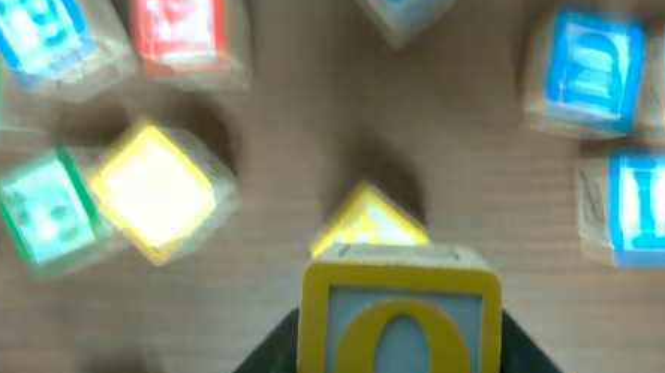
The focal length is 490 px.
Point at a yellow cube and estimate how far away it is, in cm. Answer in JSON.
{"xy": [372, 222], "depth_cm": 16.1}
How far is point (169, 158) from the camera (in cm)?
16.0
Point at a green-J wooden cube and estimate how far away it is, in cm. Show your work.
Location: (65, 237)
Edge pixels: (9, 232), (92, 198)
Size in pixels = sqrt((92 - 9)^2 + (232 - 198)^2) = 90 px
True size ≈ 3.0 cm
Depth = focal length * true size / size in pixels = 490 * 3.0 / 90 = 16.3 cm
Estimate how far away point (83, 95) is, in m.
0.19
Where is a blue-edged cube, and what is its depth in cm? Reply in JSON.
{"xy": [587, 47], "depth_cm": 16.1}
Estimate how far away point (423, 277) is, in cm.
7.1
